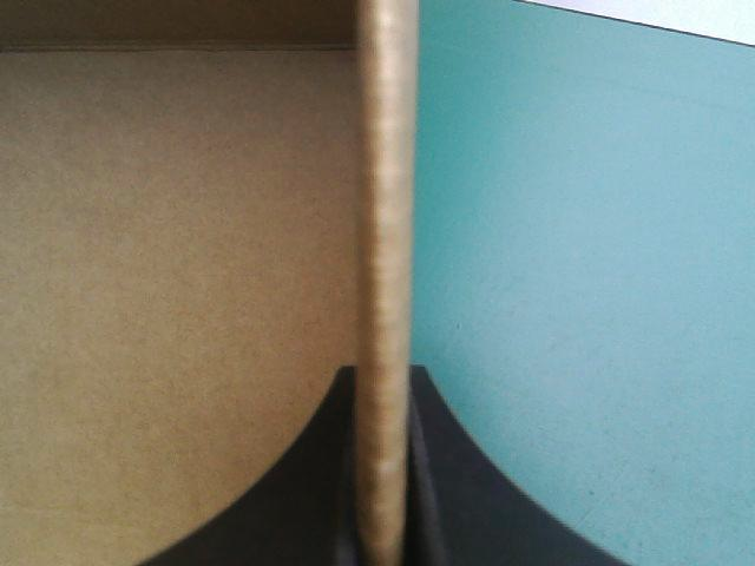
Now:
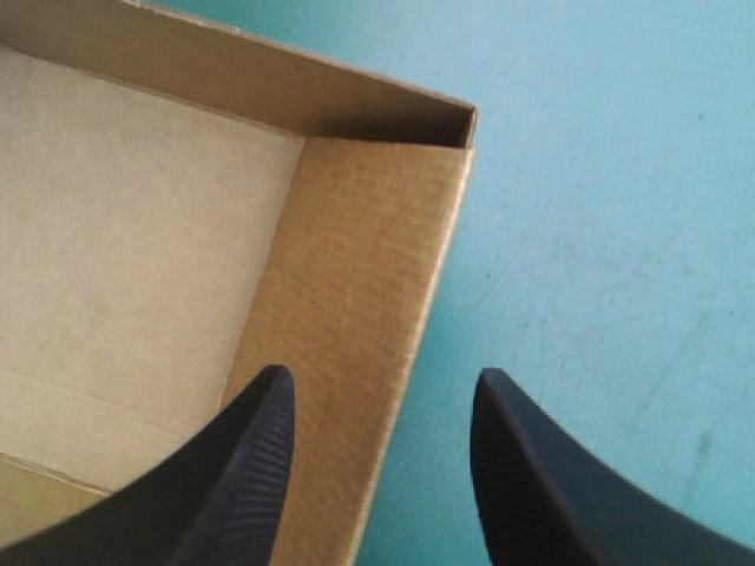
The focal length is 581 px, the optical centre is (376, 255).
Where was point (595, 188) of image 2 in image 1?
[692, 429]
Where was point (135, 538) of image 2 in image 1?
on the gripper
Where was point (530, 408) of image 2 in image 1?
on the gripper
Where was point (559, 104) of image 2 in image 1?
[660, 356]
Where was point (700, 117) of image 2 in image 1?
out of view
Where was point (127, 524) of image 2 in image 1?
on the gripper
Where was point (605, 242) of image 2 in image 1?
[703, 478]
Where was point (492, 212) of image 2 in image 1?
[602, 436]
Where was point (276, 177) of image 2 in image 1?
hidden
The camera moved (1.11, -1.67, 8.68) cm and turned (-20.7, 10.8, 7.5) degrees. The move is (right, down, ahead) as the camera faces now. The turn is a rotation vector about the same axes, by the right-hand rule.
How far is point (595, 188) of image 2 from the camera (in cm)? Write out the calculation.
Match in image 1: (692, 429)
Lens distortion: small
Corrected for the turn = (692, 429) rotated by (20.7, -10.8, -7.5) degrees = (559, 178)
Disparity in x = 559 − 595 = -36 px
Pixels from centre = 559 − 376 = 183 px
Depth = (focal length × move right − pixels from centre × move ahead) ÷ disparity = (581 × 1.11 − 183 × 8.68) ÷ (-36) = (644.91 − 1588.44) ÷ (-36) = -943.53 ÷ (-36) = 26.2 cm
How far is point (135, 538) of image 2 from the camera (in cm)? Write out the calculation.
Match in image 1: it moves with the camera, so can't triangulate
Depth ≈ 6.3 cm
